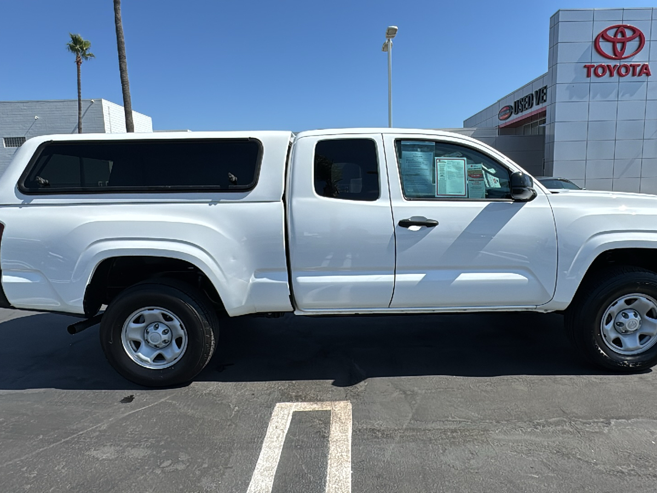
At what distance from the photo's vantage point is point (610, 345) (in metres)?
3.52

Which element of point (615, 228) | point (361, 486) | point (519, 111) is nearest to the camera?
point (361, 486)

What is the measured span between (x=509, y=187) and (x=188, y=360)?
112 inches

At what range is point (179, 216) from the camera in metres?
3.38

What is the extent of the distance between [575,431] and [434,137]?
2.31 metres

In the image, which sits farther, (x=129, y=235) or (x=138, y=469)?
(x=129, y=235)

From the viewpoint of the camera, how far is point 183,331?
3561 millimetres

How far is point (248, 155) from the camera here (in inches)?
139

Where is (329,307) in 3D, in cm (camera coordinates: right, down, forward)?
(2, 48, 352)

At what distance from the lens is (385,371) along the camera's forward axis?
147 inches

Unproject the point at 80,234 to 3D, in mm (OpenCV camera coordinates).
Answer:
(-1825, -92, 3399)

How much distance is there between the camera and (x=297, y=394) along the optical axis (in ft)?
11.1

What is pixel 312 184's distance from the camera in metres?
3.44

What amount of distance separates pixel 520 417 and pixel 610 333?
4.03 feet

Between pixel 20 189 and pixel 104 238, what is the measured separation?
2.60 feet

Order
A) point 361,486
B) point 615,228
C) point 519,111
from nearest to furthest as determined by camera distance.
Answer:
point 361,486, point 615,228, point 519,111

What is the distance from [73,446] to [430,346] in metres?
2.94

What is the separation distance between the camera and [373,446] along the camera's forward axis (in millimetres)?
2704

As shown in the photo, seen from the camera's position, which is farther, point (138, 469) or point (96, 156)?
point (96, 156)

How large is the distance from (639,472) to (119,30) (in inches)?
659

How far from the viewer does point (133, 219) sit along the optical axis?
3.38m

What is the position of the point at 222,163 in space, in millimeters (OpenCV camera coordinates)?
(-818, -647, 3526)

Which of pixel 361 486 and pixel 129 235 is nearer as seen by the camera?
pixel 361 486
